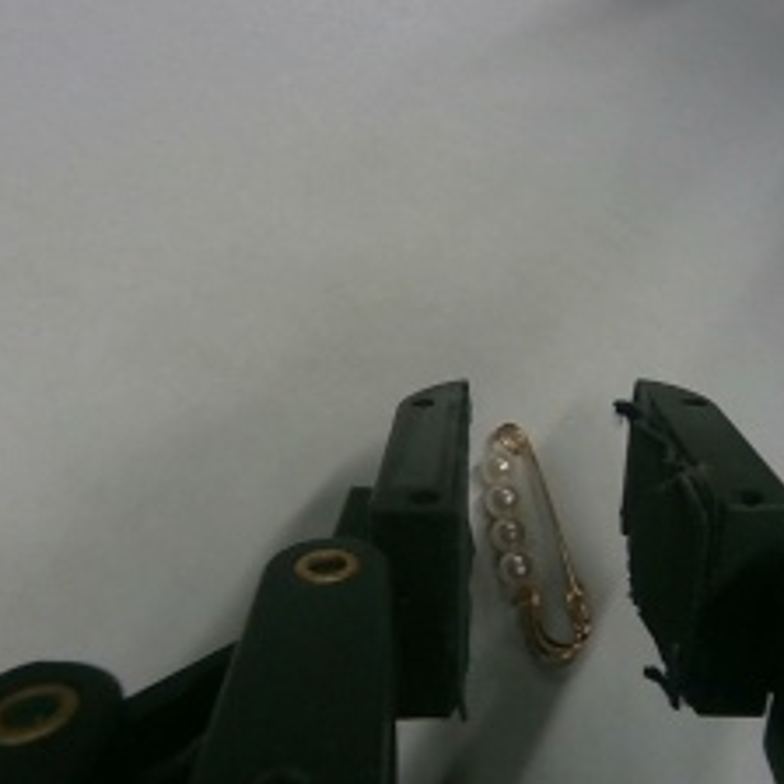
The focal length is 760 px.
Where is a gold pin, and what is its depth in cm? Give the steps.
Pixel: (533, 544)
Endpoints: (490, 440), (567, 661)
Apparent size = sqrt((567 - 490)^2 + (661 - 440)^2) = 234 px
Real size ≈ 3.7 cm
Distance from the camera = focal length * real size / apparent size = 760 * 3.7 / 234 = 12.0 cm
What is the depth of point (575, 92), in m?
0.172
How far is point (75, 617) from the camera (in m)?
0.106
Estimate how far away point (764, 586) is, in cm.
7.5
